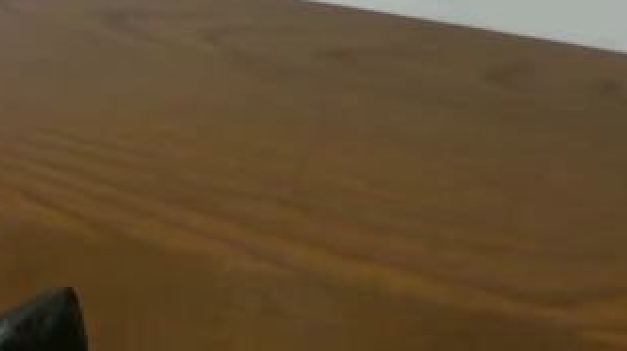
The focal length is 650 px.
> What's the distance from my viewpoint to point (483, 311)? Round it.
32 cm.
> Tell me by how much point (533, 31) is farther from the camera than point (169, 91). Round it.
10 cm.
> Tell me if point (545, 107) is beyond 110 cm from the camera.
No.
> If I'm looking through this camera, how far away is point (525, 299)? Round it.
33 cm.
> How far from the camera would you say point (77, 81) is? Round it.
48 cm.
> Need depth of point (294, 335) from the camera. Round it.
31 cm.
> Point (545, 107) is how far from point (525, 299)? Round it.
20 cm.
